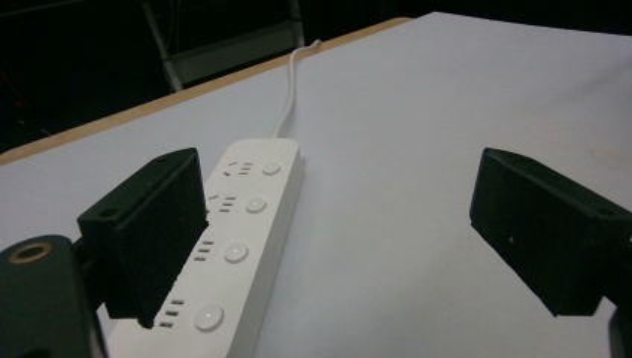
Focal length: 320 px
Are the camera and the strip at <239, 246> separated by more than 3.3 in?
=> Yep.
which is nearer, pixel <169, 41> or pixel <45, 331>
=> Pixel <45, 331>.
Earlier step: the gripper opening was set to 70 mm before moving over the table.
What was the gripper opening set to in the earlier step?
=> 70 mm
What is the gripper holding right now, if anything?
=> The gripper is open and isn't holding anything.
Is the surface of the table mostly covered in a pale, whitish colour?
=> Yes, most of the table surface is a pale, whitish colour.
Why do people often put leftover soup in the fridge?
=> Keeping it cold slows down spoiling, so it stays safe to eat for longer.
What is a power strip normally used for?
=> It is used to plug several electrical devices into one wall outlet.
